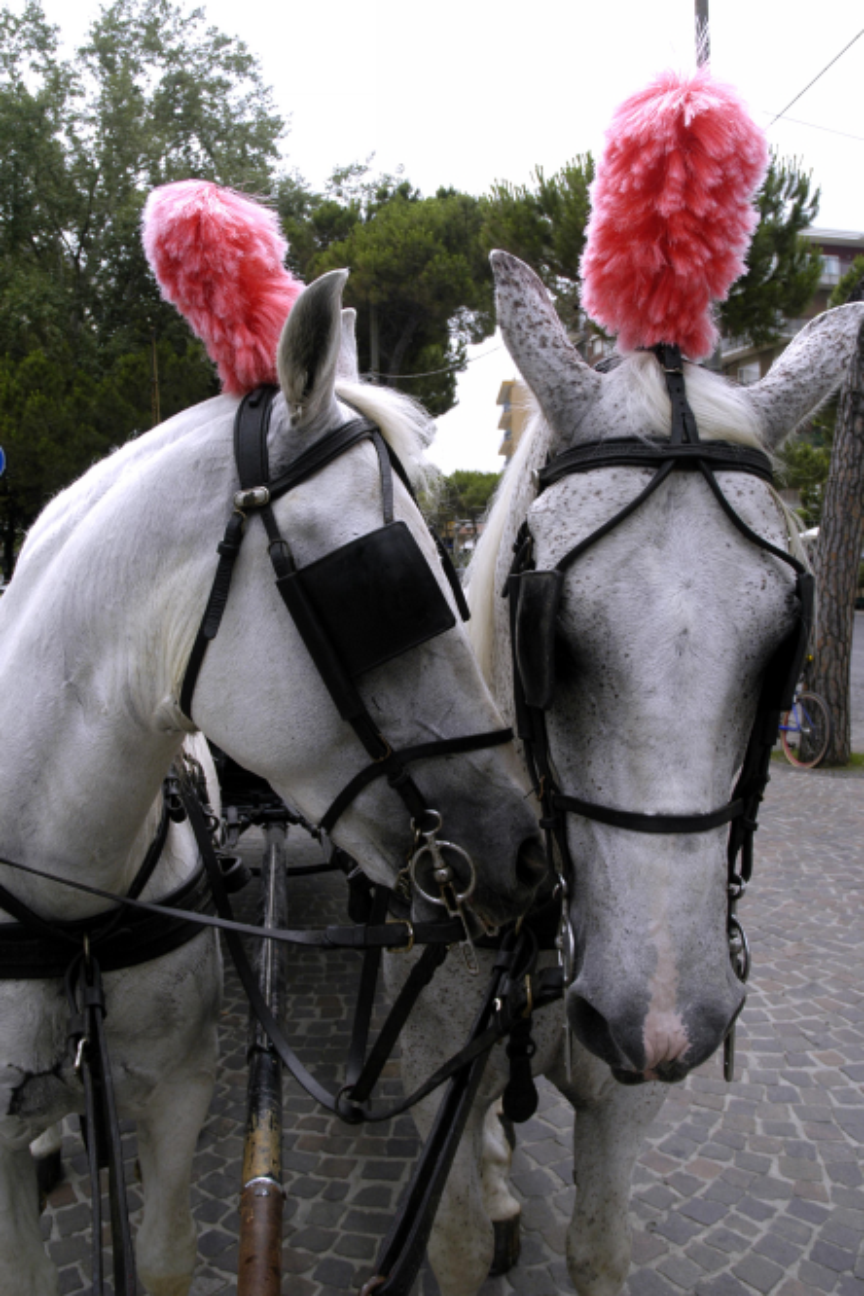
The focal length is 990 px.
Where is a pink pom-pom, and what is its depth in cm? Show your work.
Pixel: (672, 211)
Edge pixels: (645, 343), (703, 67)
Span in pixels = sqrt((703 - 645)^2 + (343 - 67)^2) = 282 px
Physical span ≈ 27.9 cm
Depth = focal length * physical span / span in pixels = 990 * 27.9 / 282 = 97.9 cm
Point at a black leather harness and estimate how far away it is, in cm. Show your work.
Pixel: (540, 650)
Edge pixels: (656, 347), (726, 1077)
Span in pixels = sqrt((726 - 656)^2 + (1077 - 347)^2) = 733 px
Physical span ≈ 66.4 cm
Depth = focal length * physical span / span in pixels = 990 * 66.4 / 733 = 89.7 cm
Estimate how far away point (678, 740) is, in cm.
82.7
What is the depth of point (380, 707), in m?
0.863
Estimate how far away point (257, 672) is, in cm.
85.9
